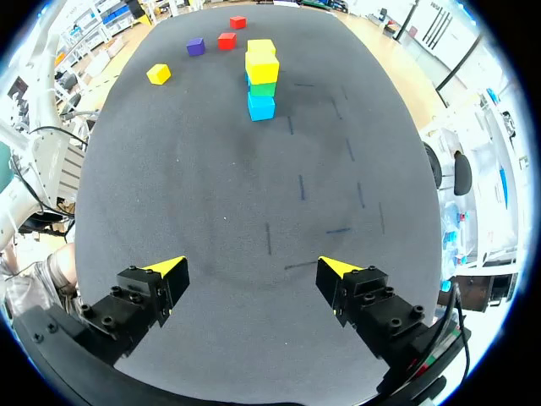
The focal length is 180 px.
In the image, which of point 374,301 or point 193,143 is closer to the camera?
point 374,301

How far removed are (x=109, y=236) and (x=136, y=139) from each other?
155 mm

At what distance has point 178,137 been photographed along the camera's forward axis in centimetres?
22.3

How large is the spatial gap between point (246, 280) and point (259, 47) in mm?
269

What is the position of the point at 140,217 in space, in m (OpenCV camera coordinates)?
(-0.158, 0.027, 0.199)

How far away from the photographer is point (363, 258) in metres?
0.19

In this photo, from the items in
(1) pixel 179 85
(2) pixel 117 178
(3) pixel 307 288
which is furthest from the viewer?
(1) pixel 179 85

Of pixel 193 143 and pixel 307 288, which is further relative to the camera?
pixel 193 143

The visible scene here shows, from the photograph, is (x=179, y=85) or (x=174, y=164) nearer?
(x=174, y=164)

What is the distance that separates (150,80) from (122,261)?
31.9cm

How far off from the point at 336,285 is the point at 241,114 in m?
0.23

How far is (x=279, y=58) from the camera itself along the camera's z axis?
26.3 cm

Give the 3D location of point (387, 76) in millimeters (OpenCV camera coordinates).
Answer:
(306, -291, 270)

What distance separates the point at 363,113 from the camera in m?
0.24

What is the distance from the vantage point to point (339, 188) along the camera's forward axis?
0.21 metres

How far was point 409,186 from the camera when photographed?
21.4cm

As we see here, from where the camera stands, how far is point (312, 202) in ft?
0.68

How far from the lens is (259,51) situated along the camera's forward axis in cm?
15.1

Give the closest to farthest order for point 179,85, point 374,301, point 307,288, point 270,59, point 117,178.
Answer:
point 374,301
point 270,59
point 307,288
point 117,178
point 179,85

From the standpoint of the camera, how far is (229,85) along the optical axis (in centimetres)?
24.4

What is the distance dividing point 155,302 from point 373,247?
0.24 m

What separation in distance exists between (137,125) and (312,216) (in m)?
0.30

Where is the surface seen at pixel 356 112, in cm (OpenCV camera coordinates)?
(15.7, -13.9, 23.8)
